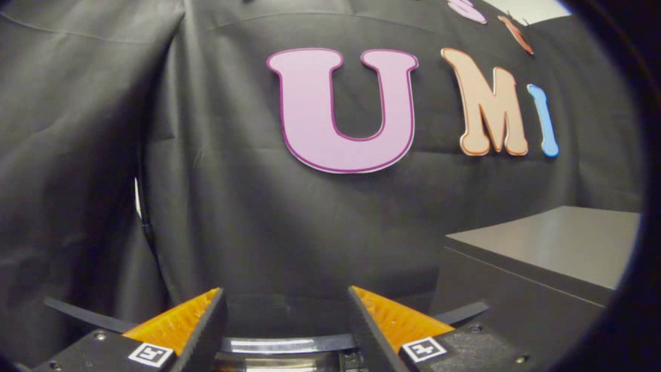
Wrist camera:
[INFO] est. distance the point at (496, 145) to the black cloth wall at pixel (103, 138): 76.9 centimetres
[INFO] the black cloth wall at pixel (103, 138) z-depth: 23.2 centimetres
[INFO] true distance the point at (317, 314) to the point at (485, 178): 51.7 centimetres
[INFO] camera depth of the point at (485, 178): 49.7 centimetres
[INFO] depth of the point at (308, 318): 46.5 centimetres
